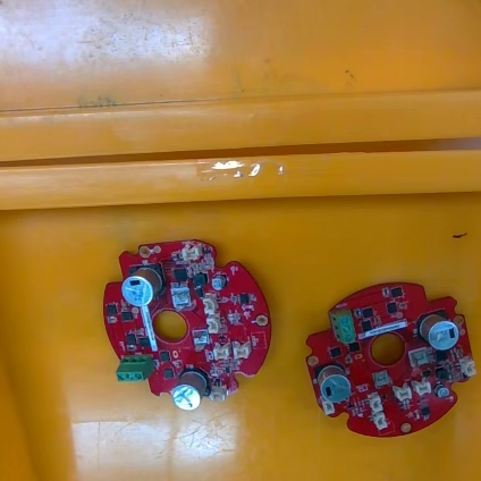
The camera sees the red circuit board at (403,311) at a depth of 25 centimetres.
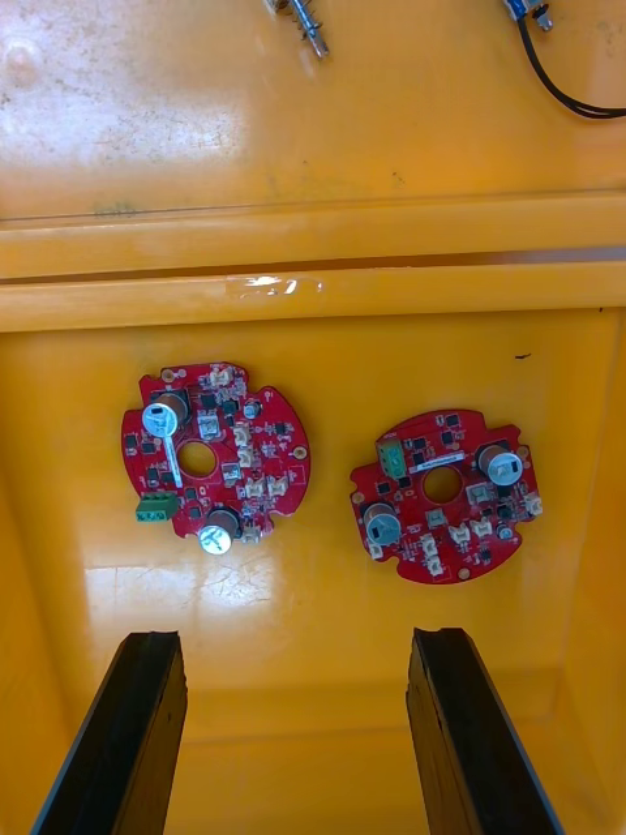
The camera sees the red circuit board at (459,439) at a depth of 25 centimetres.
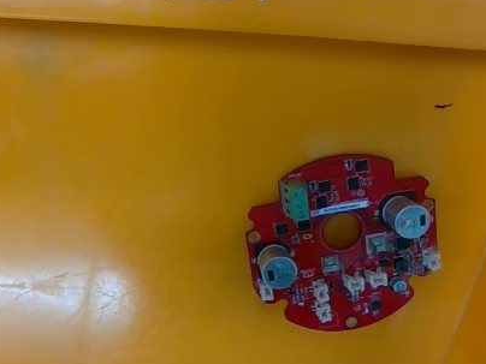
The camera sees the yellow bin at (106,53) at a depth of 20 centimetres.
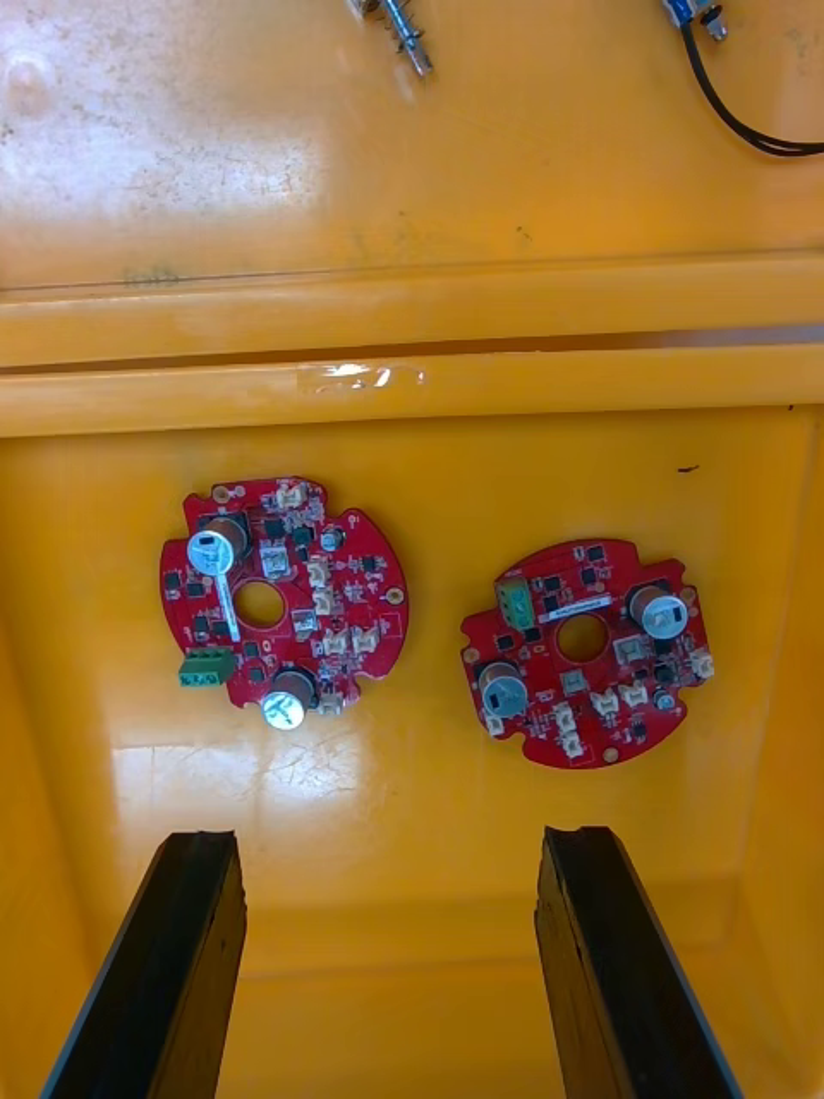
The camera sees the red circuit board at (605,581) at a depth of 25 centimetres.
